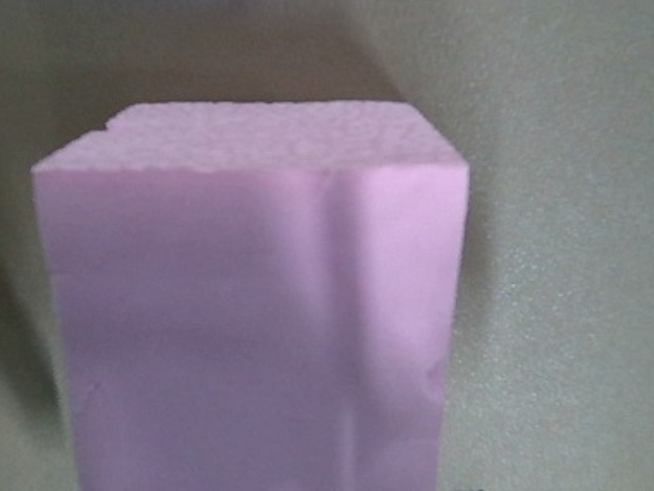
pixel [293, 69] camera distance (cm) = 14.4
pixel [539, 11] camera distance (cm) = 14.0
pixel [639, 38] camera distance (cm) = 14.2
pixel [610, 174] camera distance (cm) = 15.2
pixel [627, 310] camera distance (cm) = 16.4
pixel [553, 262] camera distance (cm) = 15.9
